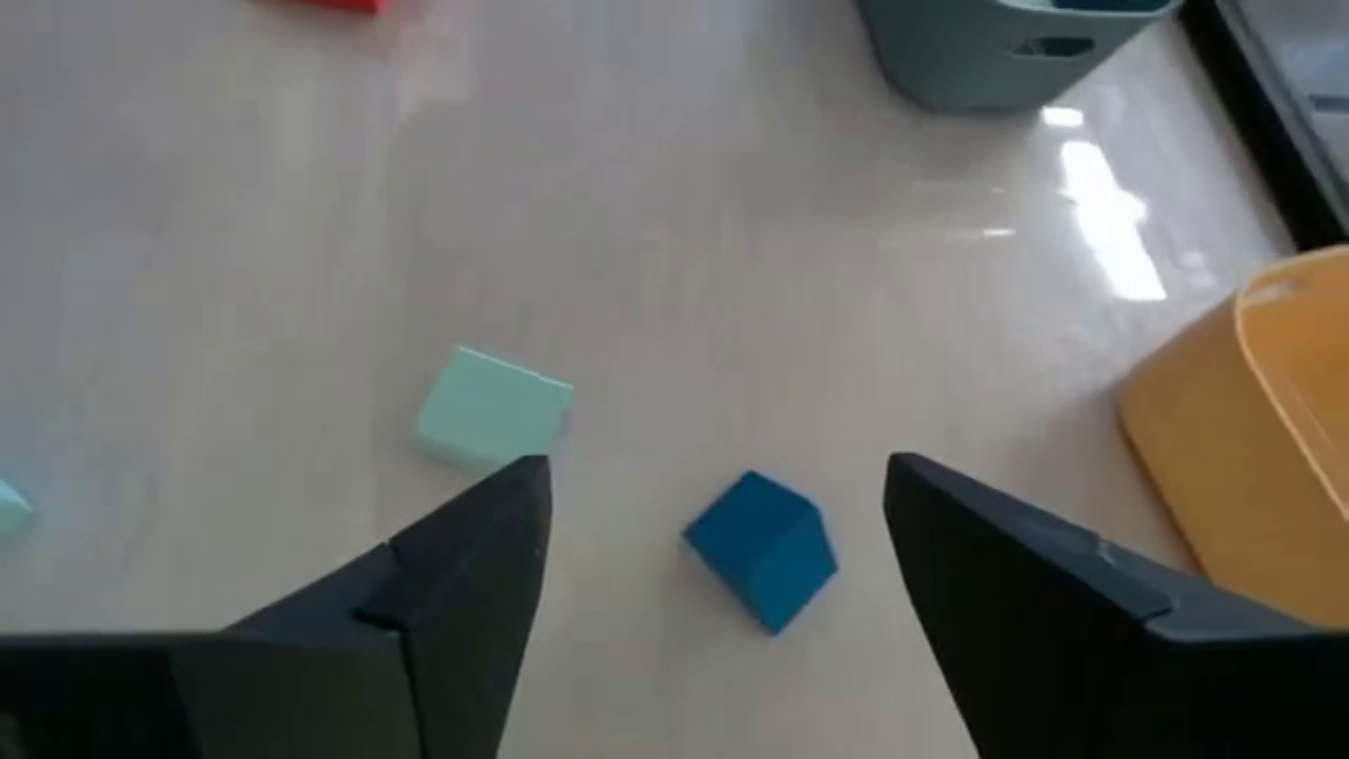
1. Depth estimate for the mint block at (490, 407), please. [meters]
0.195
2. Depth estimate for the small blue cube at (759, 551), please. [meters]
0.195
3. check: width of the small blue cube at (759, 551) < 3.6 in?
Yes.
